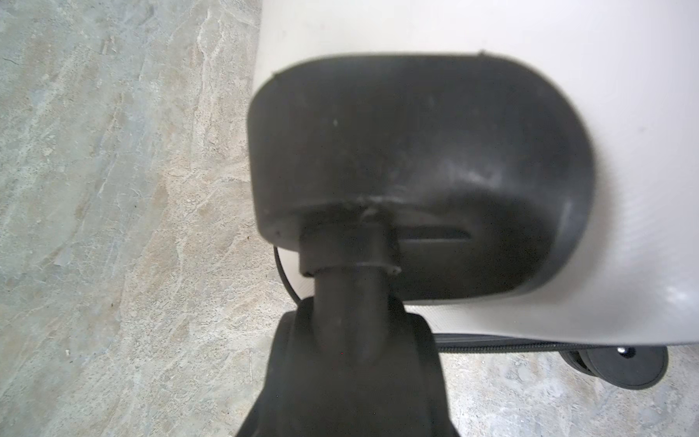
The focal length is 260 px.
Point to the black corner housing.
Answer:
[420,170]

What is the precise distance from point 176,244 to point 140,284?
0.044m

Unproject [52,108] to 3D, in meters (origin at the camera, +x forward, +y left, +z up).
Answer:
(0.274, 0.314, 0.110)

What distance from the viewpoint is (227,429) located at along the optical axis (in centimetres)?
20.9

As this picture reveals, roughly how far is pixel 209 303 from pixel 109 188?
0.496 feet

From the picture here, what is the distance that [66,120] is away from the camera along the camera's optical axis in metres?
0.271

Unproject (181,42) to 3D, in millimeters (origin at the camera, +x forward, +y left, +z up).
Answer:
(307, 196, 191)

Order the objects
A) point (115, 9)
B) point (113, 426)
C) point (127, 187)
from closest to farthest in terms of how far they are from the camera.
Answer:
1. point (113, 426)
2. point (127, 187)
3. point (115, 9)

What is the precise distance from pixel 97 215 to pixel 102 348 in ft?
0.380

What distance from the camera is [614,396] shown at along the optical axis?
9.44 inches

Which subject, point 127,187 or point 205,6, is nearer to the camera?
point 127,187

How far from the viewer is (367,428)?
0.045 meters

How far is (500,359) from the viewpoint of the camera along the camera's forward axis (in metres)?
0.240

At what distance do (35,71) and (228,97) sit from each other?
21.0 cm

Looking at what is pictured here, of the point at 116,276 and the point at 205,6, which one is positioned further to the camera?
the point at 205,6

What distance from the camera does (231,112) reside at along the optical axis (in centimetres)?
28.8

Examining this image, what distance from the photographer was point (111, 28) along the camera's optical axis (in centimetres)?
30.6

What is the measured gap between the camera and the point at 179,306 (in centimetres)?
23.1
